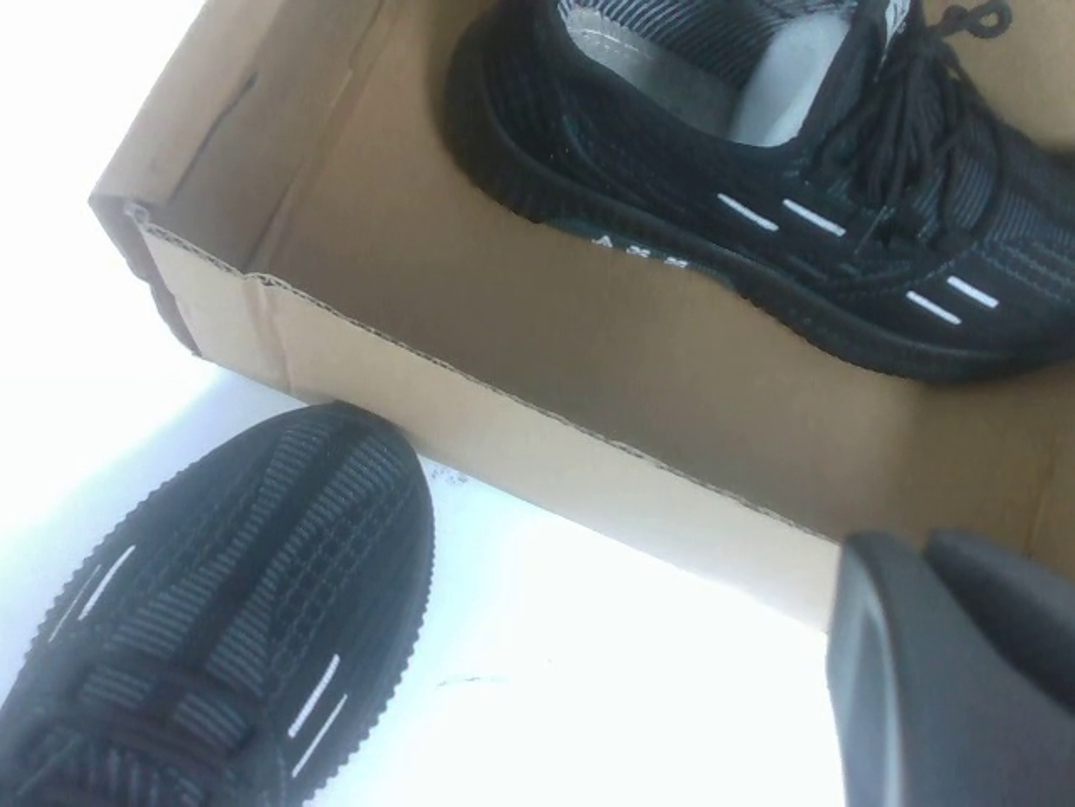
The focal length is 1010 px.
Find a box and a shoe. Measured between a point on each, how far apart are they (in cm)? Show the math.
Box: at (286, 197), depth ~ 35.4 cm
Shoe: at (214, 663), depth ~ 26.5 cm
Difference across the image ~ 14.1 cm
Depth difference = 35.4 - 26.5 = 8.9 cm
Distance = sqrt(difference across the image**2 + depth difference**2) = sqrt(14.1**2 + 8.9**2) = 16.7 cm
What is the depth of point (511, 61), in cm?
34.2
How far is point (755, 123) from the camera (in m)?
0.339
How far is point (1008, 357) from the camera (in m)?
0.374
